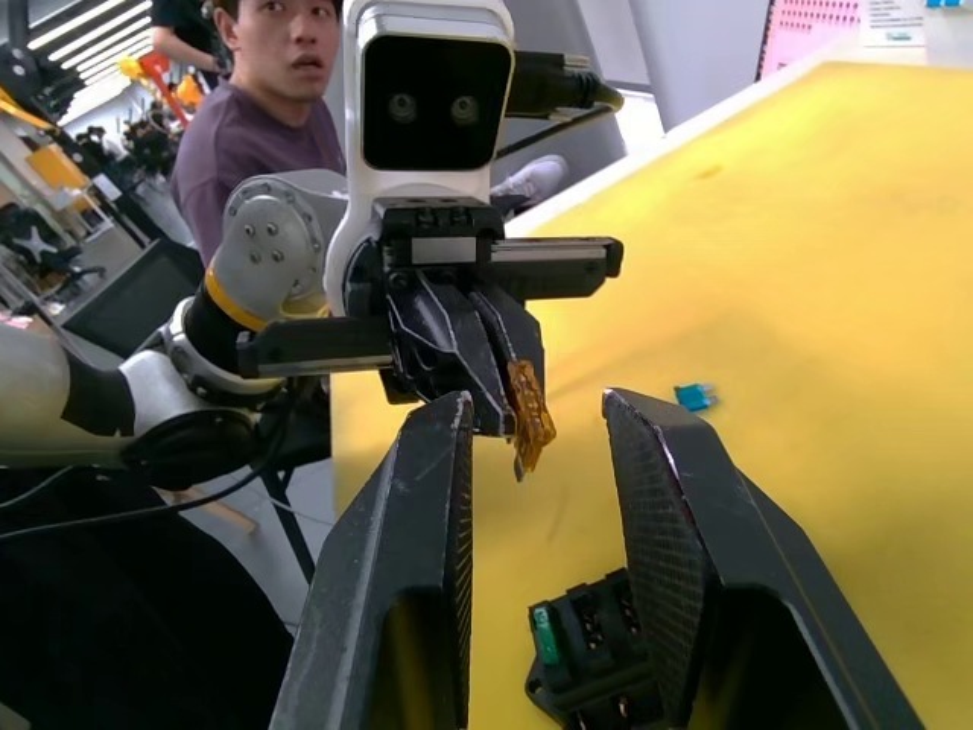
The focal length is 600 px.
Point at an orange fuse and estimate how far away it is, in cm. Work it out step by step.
Location: (529, 420)
Endpoints: (528, 360), (536, 466)
Span in the image = √((536 - 528)² + (466 - 360)²) = 106 px
Real span ≈ 2.0 cm
Depth = focal length · real span / span in the image = 600 · 2.0 / 106 = 11.3 cm
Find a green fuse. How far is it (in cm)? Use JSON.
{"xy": [545, 636], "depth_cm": 20.1}
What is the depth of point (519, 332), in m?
0.127
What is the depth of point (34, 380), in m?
0.276
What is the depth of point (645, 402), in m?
0.095
